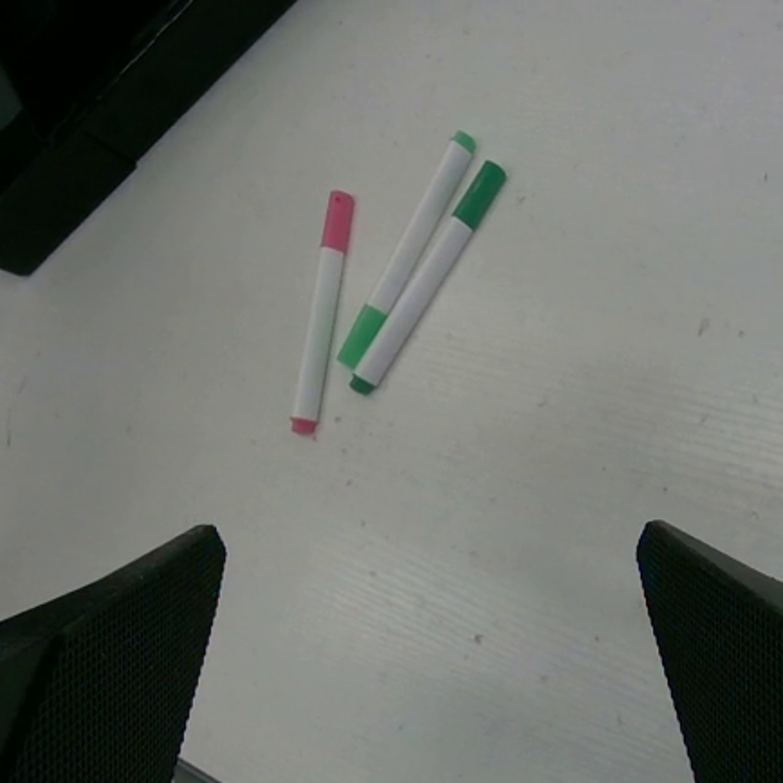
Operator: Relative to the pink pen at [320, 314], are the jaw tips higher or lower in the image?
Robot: lower
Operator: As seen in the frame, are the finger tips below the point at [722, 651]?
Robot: no
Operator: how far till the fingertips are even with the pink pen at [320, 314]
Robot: 187 mm
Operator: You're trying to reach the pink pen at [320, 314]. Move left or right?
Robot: left
